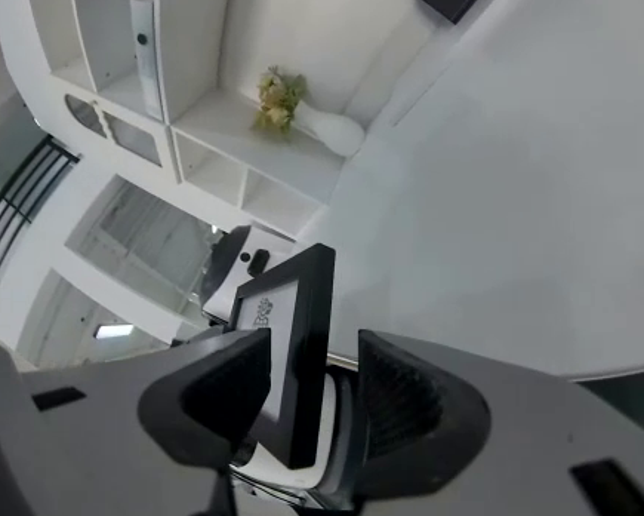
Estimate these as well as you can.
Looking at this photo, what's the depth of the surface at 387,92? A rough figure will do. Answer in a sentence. The depth is 18 inches.
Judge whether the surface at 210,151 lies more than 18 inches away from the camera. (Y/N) Y
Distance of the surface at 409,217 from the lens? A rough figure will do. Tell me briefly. Estimated at 9 inches.
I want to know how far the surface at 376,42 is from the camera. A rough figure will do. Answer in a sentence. The depth is 14 inches.
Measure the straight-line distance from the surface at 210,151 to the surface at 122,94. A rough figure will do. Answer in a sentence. I'd say 16 inches.
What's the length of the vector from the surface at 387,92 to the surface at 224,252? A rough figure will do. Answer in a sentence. The distance is about 38 inches.
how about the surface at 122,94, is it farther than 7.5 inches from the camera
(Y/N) Y
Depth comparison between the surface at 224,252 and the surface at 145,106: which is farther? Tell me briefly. Probably the surface at 224,252.
